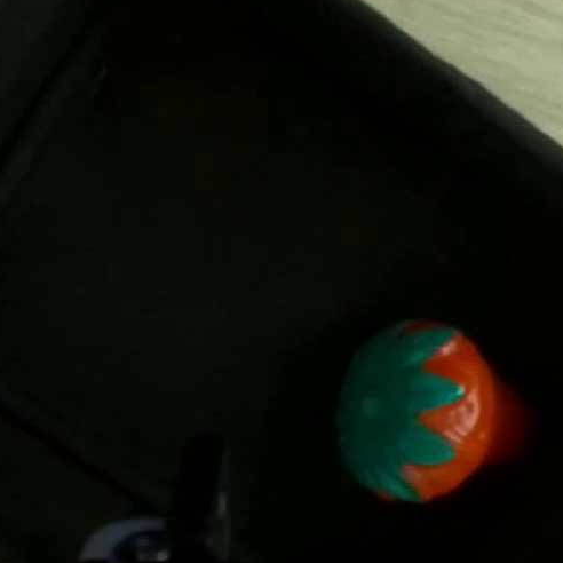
Could you tell me the width of the strawberry plush, in inches?
Answer: 2 inches
Find the distance between the strawberry plush and the camera. I need it in inches.
Answer: 8 inches
